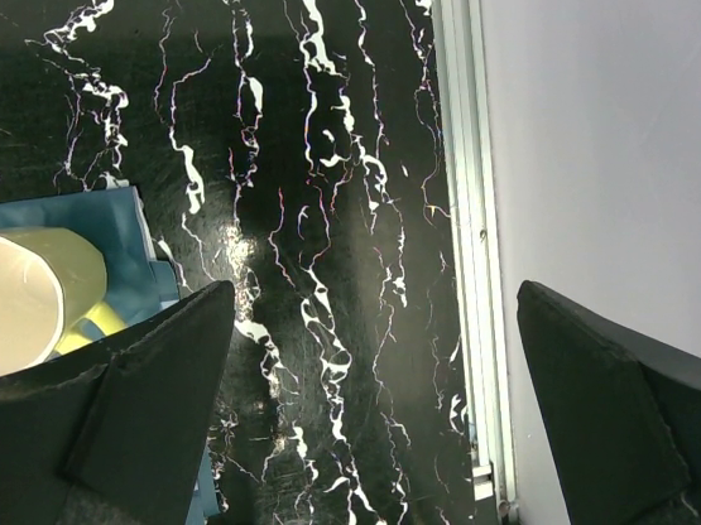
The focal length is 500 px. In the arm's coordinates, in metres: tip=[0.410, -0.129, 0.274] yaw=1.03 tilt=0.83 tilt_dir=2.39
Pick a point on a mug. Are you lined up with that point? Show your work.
Mug: pixel (28, 273)
Going straight down, the gripper lands at: (306, 231)
Gap right in the image: about -0.195 m
Gap up in the image: about -0.023 m
Image right, in the arm's axes = (cos(yaw), sin(yaw)) = (cos(1.03), sin(1.03)) = (0.515, 0.857)
Image up, in the arm's axes = (-sin(yaw), cos(yaw)) = (-0.857, 0.515)
Move = gap right * image right + gap up * image up = -0.195 * (0.515, 0.857) + (-0.023) * (-0.857, 0.515) = (-0.081, -0.179) m
Target = tip + move = (0.410, -0.129) + (-0.081, -0.179) = (0.329, -0.308) m
Distance to move = sqrt((-0.081)^2 + (-0.179)^2) = 0.196 m
Lined up (within 0.02 m)? 0.196 >= 0.02, so no
